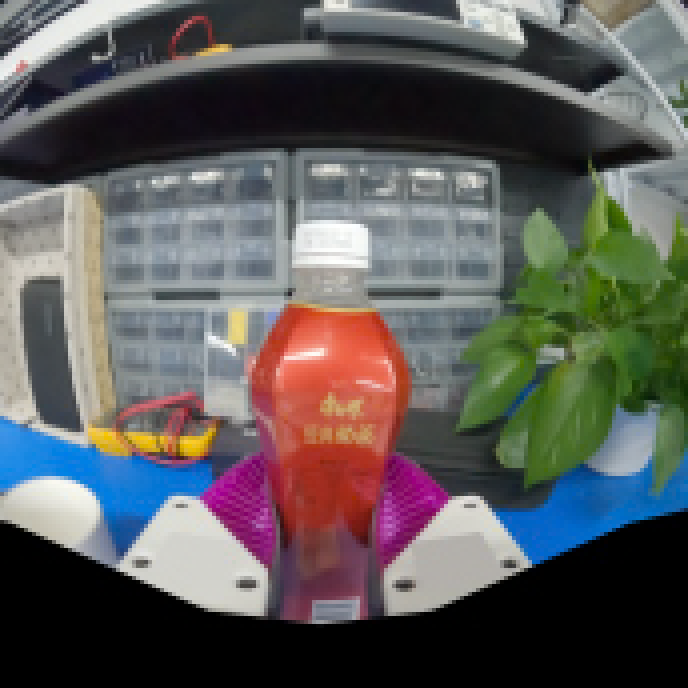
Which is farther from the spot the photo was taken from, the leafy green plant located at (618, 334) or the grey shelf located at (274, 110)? The grey shelf lies farther out.
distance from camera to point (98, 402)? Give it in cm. Its depth is about 39.5 cm.
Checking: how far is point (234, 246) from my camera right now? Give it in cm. Estimated at 41.6 cm.
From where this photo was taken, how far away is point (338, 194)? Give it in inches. About 15.8 in.
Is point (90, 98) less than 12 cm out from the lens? Nope.
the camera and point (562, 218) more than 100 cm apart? Nope.
